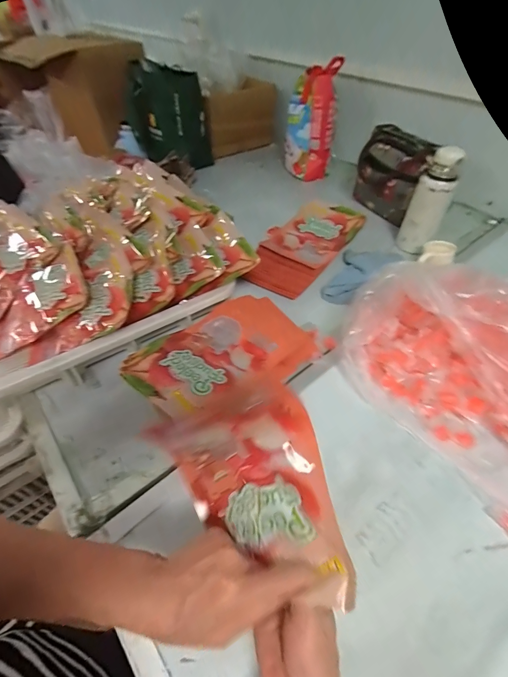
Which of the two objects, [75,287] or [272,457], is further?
[75,287]

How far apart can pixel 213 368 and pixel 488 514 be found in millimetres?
402

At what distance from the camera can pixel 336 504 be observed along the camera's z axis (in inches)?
15.95

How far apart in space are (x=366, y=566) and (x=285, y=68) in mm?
1492

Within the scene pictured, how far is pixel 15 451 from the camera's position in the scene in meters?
0.626

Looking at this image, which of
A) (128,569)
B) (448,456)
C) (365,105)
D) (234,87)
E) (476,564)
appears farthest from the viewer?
(365,105)

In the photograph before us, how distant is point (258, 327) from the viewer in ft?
1.848

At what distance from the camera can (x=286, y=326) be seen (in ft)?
1.872

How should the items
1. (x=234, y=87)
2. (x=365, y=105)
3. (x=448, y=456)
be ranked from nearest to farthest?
(x=448, y=456) → (x=234, y=87) → (x=365, y=105)

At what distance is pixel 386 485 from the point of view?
0.415 metres

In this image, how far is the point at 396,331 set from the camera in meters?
0.531

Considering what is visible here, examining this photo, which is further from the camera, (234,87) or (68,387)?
(234,87)

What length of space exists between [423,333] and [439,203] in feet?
1.158

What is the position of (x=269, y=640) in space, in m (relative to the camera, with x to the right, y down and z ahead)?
(0.013, 0.252, 0.269)

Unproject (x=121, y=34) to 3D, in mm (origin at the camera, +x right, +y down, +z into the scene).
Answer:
(-397, -910, 966)

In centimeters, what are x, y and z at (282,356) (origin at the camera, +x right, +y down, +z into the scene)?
(4.8, 2.9, 53.7)

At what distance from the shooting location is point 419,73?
153.0cm

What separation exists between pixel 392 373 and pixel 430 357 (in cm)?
7.3

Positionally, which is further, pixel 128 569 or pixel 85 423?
pixel 85 423

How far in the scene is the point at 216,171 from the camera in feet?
3.735

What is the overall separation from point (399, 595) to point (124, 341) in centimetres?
48.3

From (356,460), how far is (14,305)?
603 millimetres

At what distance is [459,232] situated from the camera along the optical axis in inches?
33.96
